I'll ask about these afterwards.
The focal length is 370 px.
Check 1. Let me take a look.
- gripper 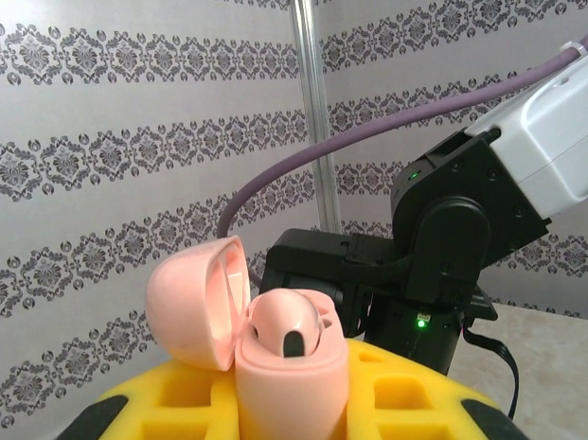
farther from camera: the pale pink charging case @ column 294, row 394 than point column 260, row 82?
no

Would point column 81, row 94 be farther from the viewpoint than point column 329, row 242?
yes

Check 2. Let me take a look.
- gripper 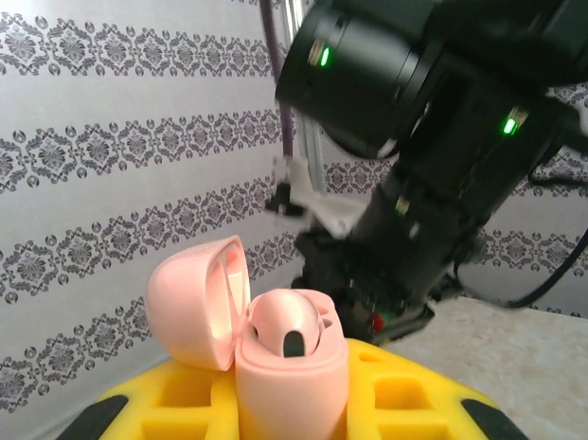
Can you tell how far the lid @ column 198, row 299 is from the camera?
0.063 metres

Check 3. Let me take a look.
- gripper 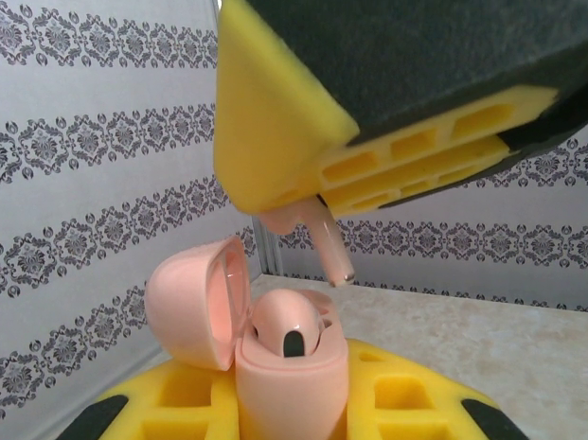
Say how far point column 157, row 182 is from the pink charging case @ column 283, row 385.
0.619 metres

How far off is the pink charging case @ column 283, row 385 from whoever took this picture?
0.057 metres

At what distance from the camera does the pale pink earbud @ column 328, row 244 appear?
0.080 metres

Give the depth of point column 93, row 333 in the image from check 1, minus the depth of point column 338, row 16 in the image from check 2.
0.363 metres

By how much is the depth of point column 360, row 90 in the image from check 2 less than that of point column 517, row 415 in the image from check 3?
0.221 metres

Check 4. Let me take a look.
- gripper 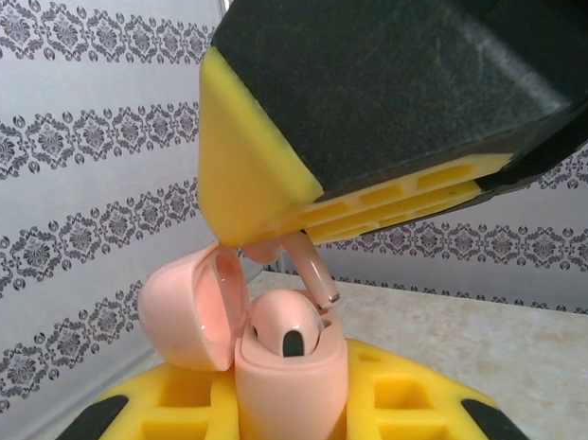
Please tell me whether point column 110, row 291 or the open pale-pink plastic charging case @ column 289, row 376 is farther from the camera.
point column 110, row 291

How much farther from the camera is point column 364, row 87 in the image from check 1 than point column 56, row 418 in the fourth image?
0.276 metres

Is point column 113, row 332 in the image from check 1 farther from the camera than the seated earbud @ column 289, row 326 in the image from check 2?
yes

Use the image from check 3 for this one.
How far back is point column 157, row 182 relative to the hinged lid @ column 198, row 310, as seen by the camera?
0.564 metres

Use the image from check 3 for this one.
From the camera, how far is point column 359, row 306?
0.634 metres

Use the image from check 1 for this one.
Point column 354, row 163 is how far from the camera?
0.823 metres

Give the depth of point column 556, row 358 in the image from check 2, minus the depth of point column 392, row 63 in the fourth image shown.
0.421 metres

